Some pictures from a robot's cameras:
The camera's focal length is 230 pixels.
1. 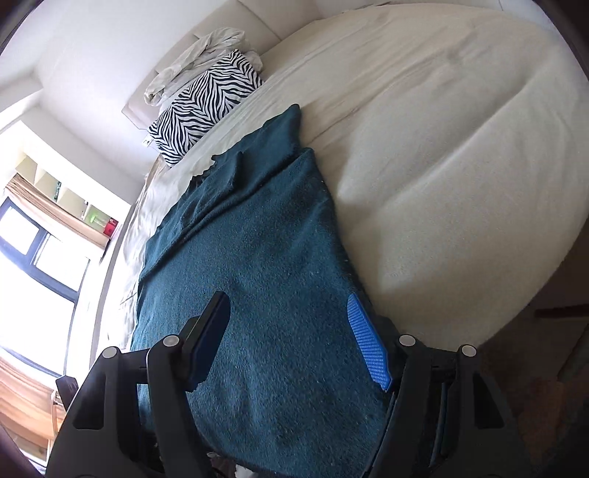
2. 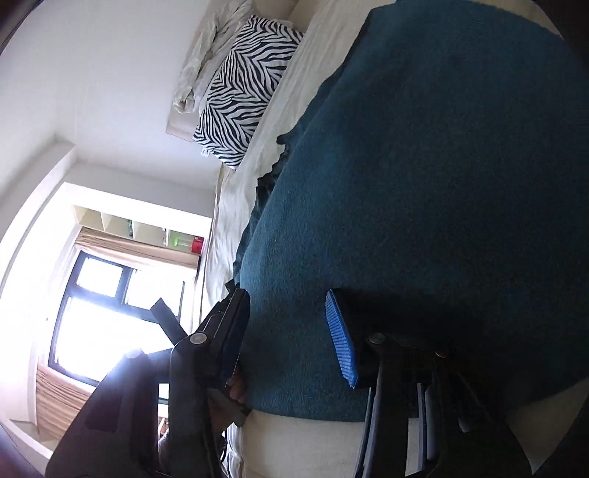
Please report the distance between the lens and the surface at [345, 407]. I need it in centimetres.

Around 10.2 centimetres.

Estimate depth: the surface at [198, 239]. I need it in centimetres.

Around 253.5 centimetres.

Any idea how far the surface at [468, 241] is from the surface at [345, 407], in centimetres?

Around 11.1 centimetres.

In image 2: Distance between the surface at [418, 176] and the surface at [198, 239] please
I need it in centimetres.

Around 268.2 centimetres.

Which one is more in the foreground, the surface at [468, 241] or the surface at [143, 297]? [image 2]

The surface at [468, 241].

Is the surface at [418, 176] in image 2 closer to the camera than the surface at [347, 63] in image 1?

Yep.

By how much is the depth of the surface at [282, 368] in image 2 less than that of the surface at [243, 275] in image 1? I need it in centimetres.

6.0 centimetres.

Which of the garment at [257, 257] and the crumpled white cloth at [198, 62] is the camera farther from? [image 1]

The crumpled white cloth.

